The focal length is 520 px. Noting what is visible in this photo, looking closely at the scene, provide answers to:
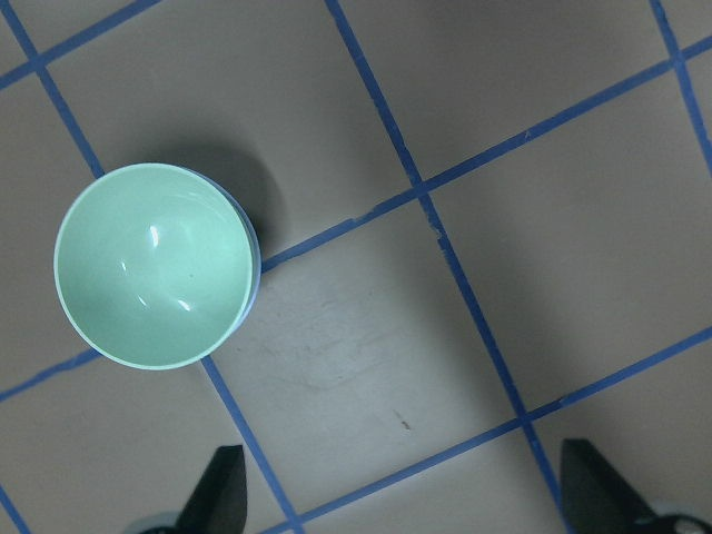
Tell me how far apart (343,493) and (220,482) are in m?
0.41

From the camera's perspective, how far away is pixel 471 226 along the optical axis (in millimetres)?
455

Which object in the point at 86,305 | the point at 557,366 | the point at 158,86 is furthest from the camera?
the point at 557,366

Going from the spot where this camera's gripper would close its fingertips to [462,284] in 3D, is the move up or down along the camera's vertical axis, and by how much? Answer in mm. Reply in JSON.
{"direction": "up", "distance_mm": 44}

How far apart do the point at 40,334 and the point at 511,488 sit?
0.46m

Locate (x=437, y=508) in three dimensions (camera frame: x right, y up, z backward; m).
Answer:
(0.077, -0.233, -0.501)

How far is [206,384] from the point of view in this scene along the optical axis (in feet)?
1.57

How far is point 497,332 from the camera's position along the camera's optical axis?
1.549 feet

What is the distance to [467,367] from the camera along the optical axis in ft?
1.56

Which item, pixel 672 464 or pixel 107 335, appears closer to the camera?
pixel 107 335

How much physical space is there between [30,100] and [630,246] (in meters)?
0.53

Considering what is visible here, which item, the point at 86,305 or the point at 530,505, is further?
the point at 530,505

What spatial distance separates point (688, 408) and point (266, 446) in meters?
0.40

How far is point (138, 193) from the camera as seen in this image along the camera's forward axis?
16.03 inches

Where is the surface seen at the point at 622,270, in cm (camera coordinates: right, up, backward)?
(23.6, -0.2, -46.2)

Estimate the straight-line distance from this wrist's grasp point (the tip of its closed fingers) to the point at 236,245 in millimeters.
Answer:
313

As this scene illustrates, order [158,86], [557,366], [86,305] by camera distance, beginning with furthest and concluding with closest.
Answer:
[557,366] → [158,86] → [86,305]

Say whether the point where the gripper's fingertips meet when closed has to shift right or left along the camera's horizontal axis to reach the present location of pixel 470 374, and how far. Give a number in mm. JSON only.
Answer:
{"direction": "right", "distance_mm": 90}

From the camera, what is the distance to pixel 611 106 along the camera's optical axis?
438 millimetres

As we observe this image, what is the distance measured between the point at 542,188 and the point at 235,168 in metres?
0.27

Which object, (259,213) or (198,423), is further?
(198,423)

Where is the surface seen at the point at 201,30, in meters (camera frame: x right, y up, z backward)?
(-0.130, 0.197, -0.426)

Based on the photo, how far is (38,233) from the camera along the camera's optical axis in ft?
1.48

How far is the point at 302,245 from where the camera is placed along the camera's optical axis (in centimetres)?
45.7

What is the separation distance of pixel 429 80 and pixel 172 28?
0.713 feet

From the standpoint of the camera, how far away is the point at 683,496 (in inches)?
19.72

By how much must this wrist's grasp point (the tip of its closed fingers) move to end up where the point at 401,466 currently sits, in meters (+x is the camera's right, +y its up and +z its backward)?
(0.028, -0.132, -0.333)
